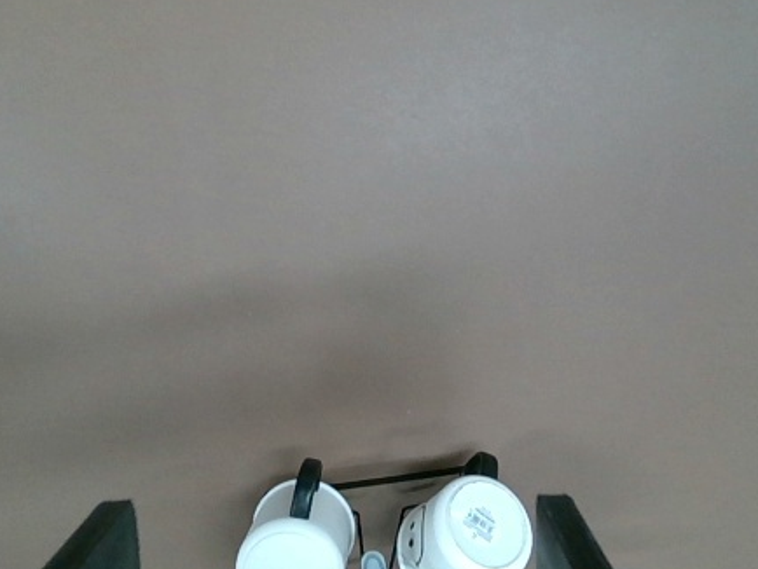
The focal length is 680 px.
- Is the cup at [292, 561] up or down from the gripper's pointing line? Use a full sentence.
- To aim directly at the cup at [292, 561], the end effector must shift, in its own frame, down.
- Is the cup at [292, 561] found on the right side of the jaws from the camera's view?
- No.
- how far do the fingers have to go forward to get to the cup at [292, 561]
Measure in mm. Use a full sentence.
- The forward distance from the fingertips along the tool axis to the cup at [292, 561] is 339 mm.
